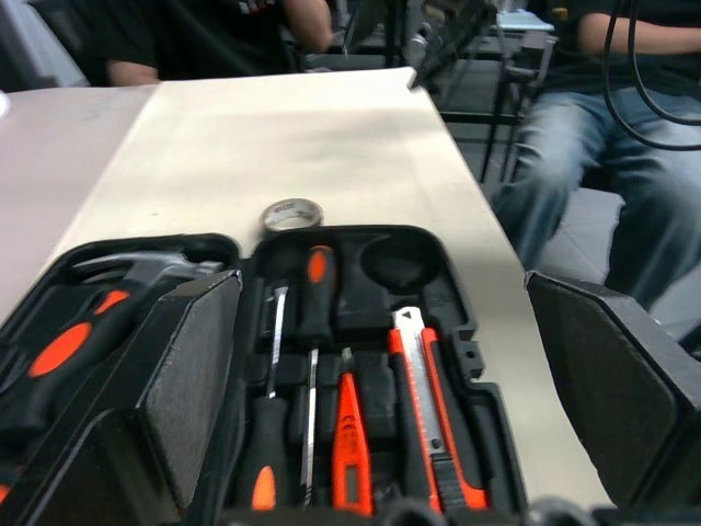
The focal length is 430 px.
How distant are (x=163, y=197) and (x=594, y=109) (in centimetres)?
89.1

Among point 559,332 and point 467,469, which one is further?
point 467,469

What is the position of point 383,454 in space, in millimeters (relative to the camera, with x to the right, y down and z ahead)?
(17, 94, 214)

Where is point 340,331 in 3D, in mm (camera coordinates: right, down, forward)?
(-6, 41, 265)

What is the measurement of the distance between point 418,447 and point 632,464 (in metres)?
0.153

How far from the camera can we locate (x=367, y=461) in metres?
0.204

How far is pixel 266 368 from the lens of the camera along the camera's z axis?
0.242 metres

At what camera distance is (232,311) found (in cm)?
9.9

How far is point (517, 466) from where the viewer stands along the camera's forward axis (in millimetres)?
197

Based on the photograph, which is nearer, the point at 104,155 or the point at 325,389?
the point at 325,389

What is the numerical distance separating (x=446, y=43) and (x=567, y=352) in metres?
0.365

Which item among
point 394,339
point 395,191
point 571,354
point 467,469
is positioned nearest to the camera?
point 571,354

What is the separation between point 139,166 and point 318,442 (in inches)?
14.52

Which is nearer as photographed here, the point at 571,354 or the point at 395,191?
the point at 571,354

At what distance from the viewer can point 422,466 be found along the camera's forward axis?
20.2 centimetres

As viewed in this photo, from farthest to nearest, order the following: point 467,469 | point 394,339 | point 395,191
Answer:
point 395,191, point 394,339, point 467,469

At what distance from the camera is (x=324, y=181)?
16.61 inches

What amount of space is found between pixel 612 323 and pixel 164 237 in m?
0.314

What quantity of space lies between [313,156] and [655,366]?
0.425 m

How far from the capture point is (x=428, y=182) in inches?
16.88

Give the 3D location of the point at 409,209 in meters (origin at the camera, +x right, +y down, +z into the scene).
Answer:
(0.054, -0.049, 0.391)

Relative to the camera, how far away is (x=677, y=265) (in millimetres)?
852

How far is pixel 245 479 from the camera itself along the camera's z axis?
0.196m
